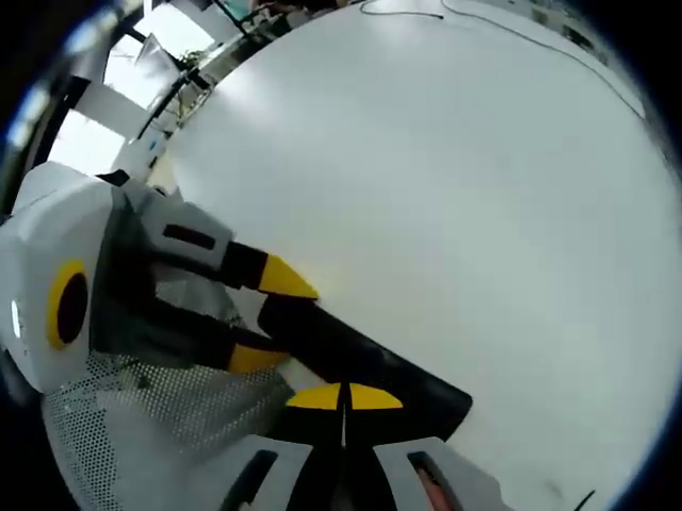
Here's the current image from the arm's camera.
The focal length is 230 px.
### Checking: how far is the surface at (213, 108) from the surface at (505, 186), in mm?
Close to 556mm.

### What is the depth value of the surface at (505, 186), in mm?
It's about 120mm away.

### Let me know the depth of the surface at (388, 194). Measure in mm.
Maybe 151mm.

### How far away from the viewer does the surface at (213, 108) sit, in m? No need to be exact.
Around 0.34m.

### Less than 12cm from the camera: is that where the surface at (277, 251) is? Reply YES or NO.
NO

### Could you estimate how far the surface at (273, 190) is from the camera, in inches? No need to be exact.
Looks like 8in.

